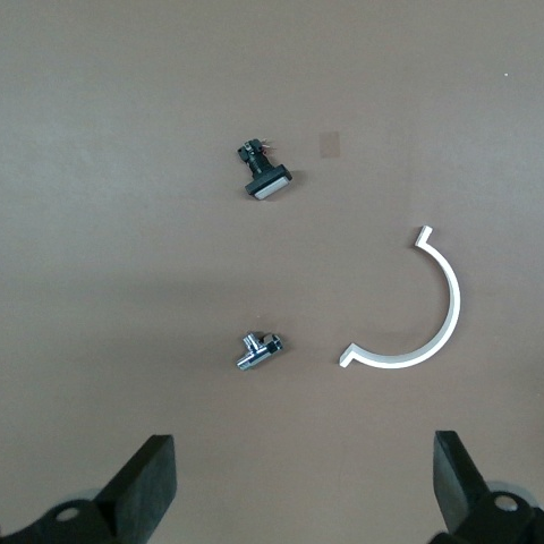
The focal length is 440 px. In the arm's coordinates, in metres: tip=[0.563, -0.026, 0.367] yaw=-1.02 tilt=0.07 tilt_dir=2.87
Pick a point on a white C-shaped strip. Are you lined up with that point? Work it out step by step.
White C-shaped strip: at (382, 362)
Where the gripper would land: (342, 285)
Gap right in the image ≈ 0.048 m
Gap up in the image ≈ -0.093 m
Image right, in the arm's axes = (cos(yaw), sin(yaw)) = (cos(-1.02), sin(-1.02)) = (0.523, -0.852)
Image up, in the arm's axes = (-sin(yaw), cos(yaw)) = (0.852, 0.523)
Move = gap right · image right + gap up · image up = 0.048 · (0.523, -0.852) + (-0.093) · (0.852, 0.523) = (-0.054, -0.090) m
Target = tip + move = (0.563, -0.026) + (-0.054, -0.090) = (0.509, -0.116) m
Distance to move = √((-0.054)² + (-0.090)²) = 0.105 m
Lined up (within 0.02 m)? 0.105 ≥ 0.02, so no
